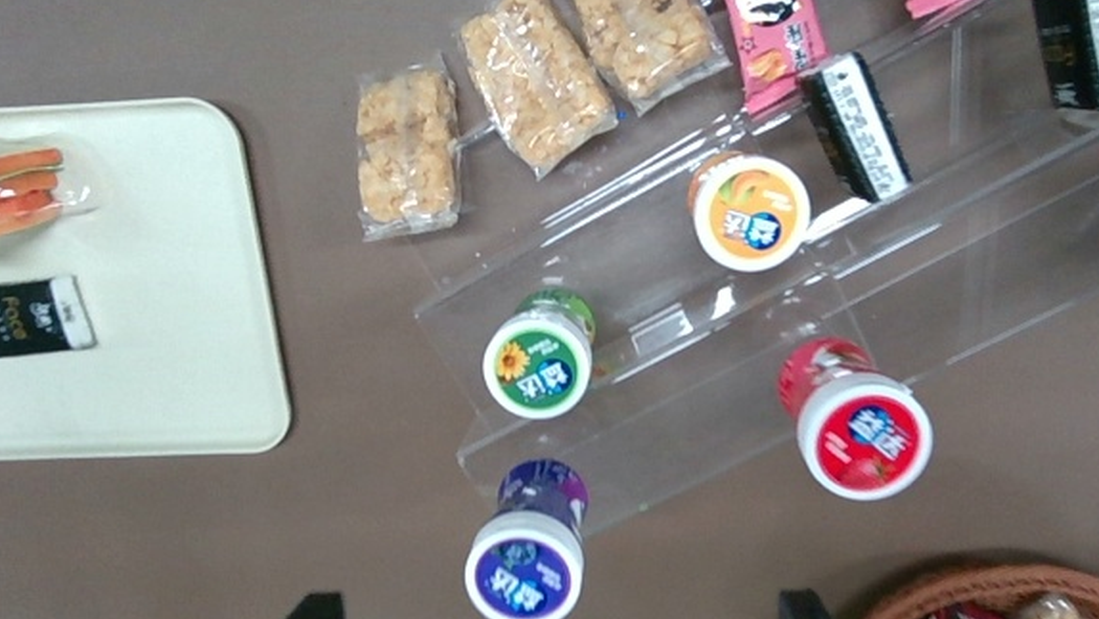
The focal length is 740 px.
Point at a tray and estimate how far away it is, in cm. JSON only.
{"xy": [186, 267], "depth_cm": 54.8}
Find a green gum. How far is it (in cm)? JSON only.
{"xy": [537, 355], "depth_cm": 37.8}
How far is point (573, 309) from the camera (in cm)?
43.0
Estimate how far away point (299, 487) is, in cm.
59.6
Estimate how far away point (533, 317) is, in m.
0.377
